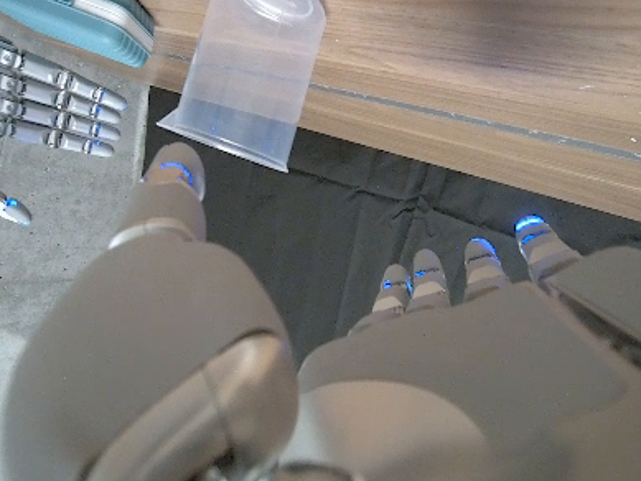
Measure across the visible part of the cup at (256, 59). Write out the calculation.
True span ≈ 6.4 cm
Endpoints: (199, 38), (308, 79)
Span in the image = √((308 - 199)² + (79 - 38)²) = 116 px
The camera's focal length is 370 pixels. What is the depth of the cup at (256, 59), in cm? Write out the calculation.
Depth = focal length × true span / span in the image = 370 × 6.4 / 116 = 20.4 cm
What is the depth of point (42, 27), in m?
0.317
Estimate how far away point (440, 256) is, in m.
0.668
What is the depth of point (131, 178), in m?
0.976
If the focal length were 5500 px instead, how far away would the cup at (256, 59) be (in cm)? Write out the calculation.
Depth = focal length × true span / span in the image = 5500 × 6.4 / 116 = 303.4 cm
